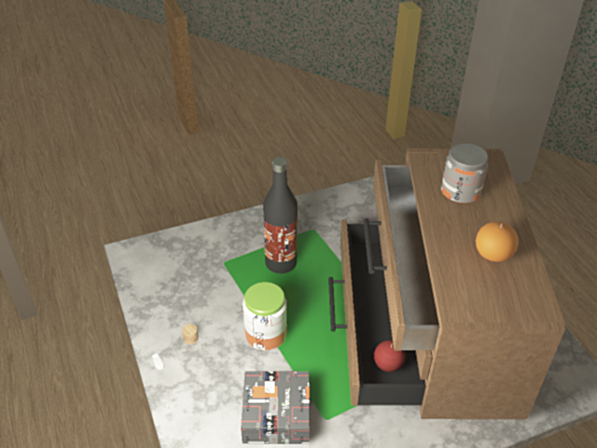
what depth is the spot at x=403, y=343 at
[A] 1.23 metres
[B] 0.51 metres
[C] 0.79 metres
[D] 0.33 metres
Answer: [A] 1.23 metres
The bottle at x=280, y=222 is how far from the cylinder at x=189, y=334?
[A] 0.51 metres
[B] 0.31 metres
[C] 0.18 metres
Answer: [B] 0.31 metres
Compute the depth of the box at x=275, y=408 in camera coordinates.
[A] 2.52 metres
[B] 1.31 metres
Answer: [B] 1.31 metres
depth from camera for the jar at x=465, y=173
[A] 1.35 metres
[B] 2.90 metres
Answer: [A] 1.35 metres
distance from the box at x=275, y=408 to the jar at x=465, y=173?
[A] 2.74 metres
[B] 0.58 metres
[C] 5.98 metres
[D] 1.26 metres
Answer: [B] 0.58 metres
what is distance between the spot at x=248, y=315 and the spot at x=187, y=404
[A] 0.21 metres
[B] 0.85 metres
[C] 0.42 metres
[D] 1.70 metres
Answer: [A] 0.21 metres
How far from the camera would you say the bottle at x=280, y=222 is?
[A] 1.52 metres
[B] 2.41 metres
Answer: [A] 1.52 metres
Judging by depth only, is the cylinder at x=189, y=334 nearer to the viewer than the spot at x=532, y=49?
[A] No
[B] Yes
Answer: [B] Yes
